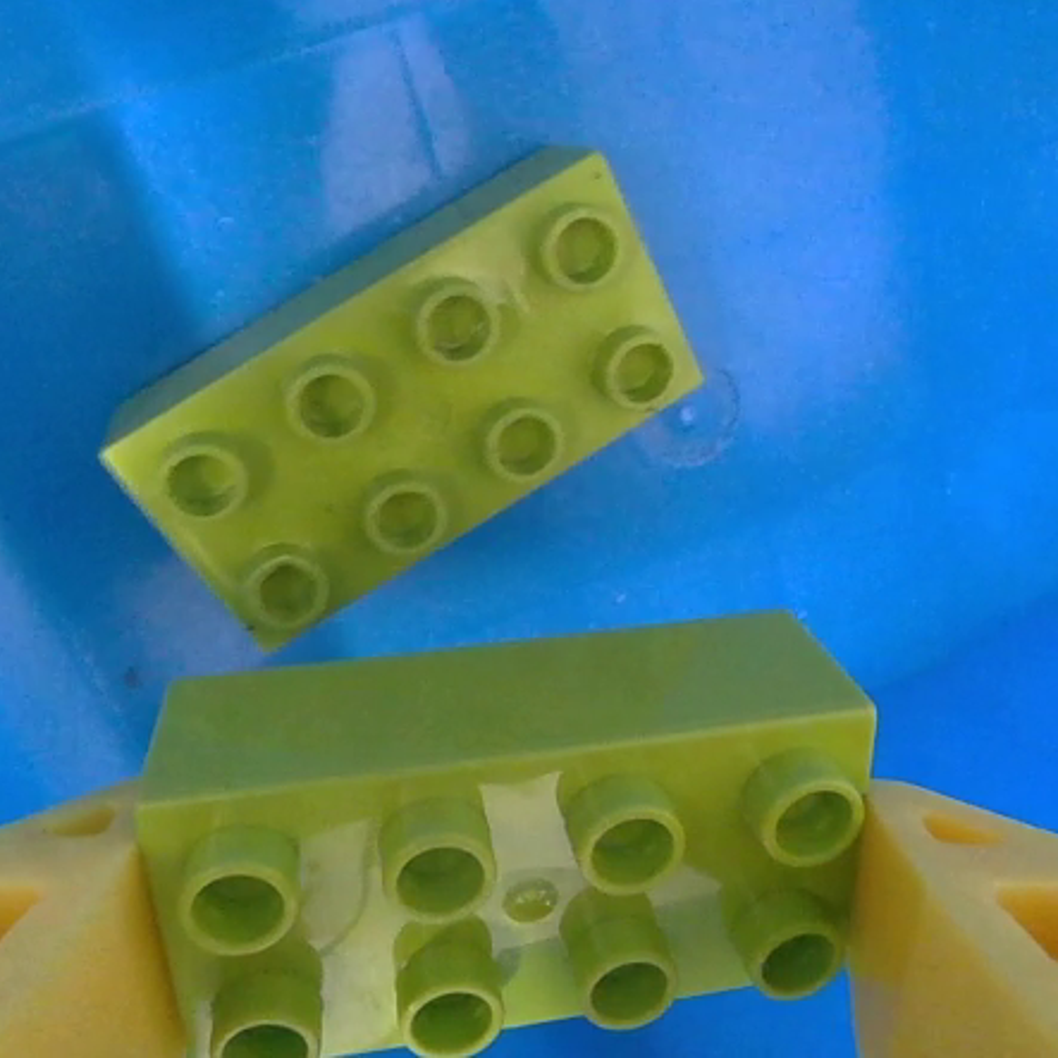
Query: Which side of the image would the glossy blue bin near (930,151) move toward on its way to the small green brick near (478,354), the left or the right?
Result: left
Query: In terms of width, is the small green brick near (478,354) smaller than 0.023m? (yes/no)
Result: no
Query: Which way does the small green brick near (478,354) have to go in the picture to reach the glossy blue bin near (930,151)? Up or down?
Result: up
